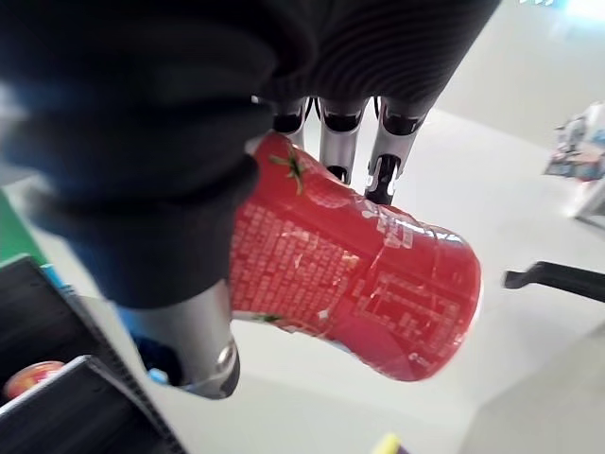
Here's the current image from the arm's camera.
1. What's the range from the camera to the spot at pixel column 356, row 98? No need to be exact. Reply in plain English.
The spot at pixel column 356, row 98 is at a depth of 0.09 meters.
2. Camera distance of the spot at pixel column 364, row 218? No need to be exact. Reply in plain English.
Along the camera's viewing axis, the spot at pixel column 364, row 218 is 0.10 meters out.
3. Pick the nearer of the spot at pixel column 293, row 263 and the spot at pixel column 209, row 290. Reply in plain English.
Of the spot at pixel column 209, row 290 and the spot at pixel column 293, row 263, the one nearer the lens is the spot at pixel column 209, row 290.
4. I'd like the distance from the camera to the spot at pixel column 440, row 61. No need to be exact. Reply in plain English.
The camera's distance to the spot at pixel column 440, row 61 comes out to 0.07 meters.
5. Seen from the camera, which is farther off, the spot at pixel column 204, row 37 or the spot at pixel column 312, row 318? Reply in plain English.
Of the two, the spot at pixel column 204, row 37 and the spot at pixel column 312, row 318, the farther is the spot at pixel column 312, row 318.
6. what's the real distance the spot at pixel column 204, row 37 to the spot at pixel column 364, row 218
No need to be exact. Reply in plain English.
distance from the spot at pixel column 204, row 37 to the spot at pixel column 364, row 218 is roughly 0.07 meters
